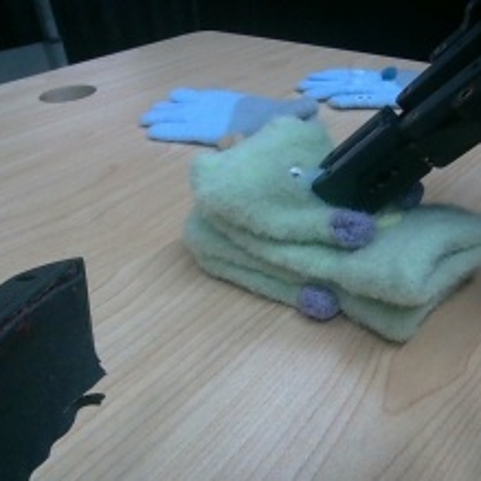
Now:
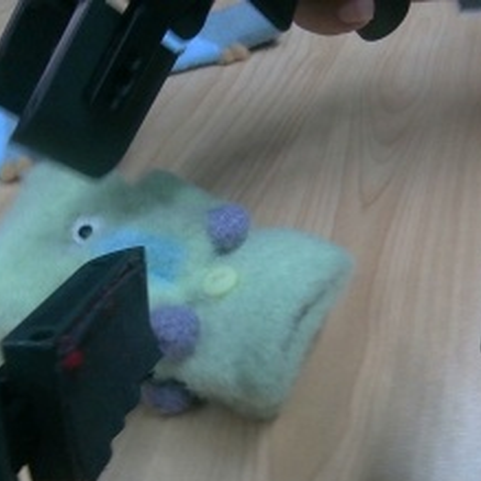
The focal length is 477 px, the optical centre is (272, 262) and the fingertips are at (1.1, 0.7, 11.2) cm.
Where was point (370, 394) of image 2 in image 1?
out of view
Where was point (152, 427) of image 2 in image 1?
[297, 324]
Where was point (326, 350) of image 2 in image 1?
[454, 316]
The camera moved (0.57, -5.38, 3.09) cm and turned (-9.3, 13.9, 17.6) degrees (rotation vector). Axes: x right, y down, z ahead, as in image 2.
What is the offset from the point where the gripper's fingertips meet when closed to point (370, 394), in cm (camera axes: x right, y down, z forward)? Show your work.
Match in image 1: out of view, so can't triangulate
Depth ≈ 14.8 cm
Right of the camera = (x − centre x) × depth / focal length = (370 − 272) × 14.8 / 477 = 3.0 cm
Down from the camera = (y − centre y) × depth / focal length = (394 − 262) × 14.8 / 477 = 4.1 cm
From the fingertips = (right, down, depth) − fingertips = (3.0, 4.1, 14.8) − (1.1, 0.7, 11.2) = (1.9, 3.4, 3.6) cm
Would the fingertips close on that exact spot? no
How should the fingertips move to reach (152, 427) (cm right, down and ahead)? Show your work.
Match in image 1: (297, 324)
Lens distortion: small
Corrected for the turn = (297, 324) rotated by (9.3, -13.9, -17.6) degrees = (188, 255)
Disparity in y = 255 − 427 = -172 px
Pixels from centre = 255 − 262 = -7 px
Depth = (focal length × move down − pixels from centre × move ahead) / disparity = (477 × (-5.38) − (-7) × 3.09) / (-172) = (-2566.26 − (-21.63)) / (-172) = -2544.63 / (-172) = 14.8 cm
Right of the camera = (x − centre x) × depth / focal length = (152 − 272) × 14.8 / 477 = -3.7 cm
Down from the camera = (y − centre y) × depth / focal length = (427 − 262) × 14.8 / 477 = 5.1 cm
From the fingertips = (right, down, depth) − fingertips = (-3.7, 5.1, 14.8) − (1.1, 0.7, 11.2) = (-4.8, 4.4, 3.6) cm
Would the fingertips close on that exact spot? no
